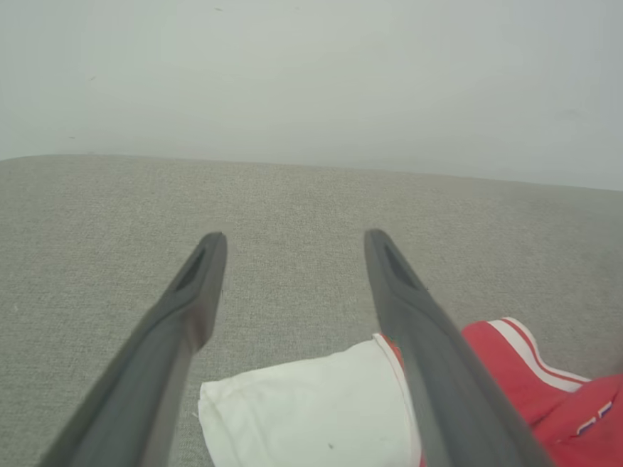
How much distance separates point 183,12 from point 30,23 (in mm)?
234

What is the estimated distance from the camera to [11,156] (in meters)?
0.62

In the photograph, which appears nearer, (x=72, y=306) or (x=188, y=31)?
(x=72, y=306)

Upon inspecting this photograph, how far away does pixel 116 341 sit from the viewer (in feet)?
0.77

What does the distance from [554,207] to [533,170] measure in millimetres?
303

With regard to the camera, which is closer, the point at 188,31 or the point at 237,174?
the point at 237,174

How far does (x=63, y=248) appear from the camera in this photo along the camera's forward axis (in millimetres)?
293

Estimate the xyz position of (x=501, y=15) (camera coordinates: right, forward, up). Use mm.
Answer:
(299, 523, 344)

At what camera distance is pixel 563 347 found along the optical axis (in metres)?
0.27

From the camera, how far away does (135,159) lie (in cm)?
45.1

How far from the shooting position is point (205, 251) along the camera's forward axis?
9.4 centimetres

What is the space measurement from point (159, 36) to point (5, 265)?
406mm

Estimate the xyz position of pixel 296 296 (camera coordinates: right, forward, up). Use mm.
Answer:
(-12, 279, -49)

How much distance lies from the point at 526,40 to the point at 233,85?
49.1 centimetres

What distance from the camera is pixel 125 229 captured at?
1.045 ft

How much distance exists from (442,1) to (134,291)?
574 millimetres

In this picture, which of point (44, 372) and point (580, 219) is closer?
point (44, 372)

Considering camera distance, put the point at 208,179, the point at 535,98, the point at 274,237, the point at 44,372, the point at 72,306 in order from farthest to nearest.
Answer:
the point at 535,98
the point at 208,179
the point at 274,237
the point at 72,306
the point at 44,372

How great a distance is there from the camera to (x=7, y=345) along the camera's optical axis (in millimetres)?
223

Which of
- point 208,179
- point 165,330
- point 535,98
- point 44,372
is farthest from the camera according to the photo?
point 535,98

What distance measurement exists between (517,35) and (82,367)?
0.71 metres

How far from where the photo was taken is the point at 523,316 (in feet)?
0.94

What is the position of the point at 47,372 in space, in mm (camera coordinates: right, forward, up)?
(-165, 213, -87)
